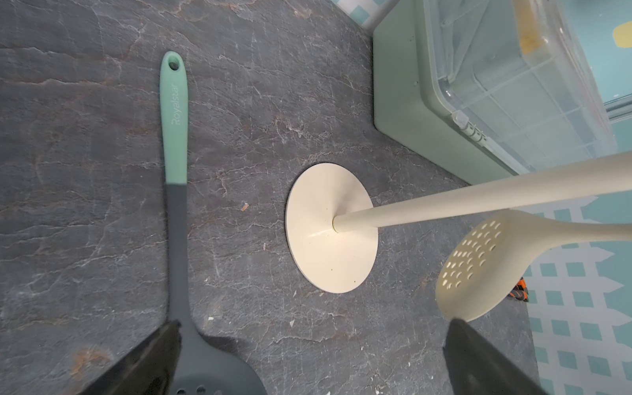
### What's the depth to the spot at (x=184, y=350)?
Roughly 0.196 m.

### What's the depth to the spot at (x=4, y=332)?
Roughly 0.147 m.

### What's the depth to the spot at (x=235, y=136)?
Roughly 0.257 m.

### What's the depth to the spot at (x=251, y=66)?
Roughly 0.285 m.

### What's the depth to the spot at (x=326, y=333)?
Roughly 0.278 m.

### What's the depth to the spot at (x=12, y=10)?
Roughly 0.172 m.

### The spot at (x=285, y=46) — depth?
0.322 m, roughly.

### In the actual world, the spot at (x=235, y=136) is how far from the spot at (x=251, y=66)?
That's roughly 0.084 m.

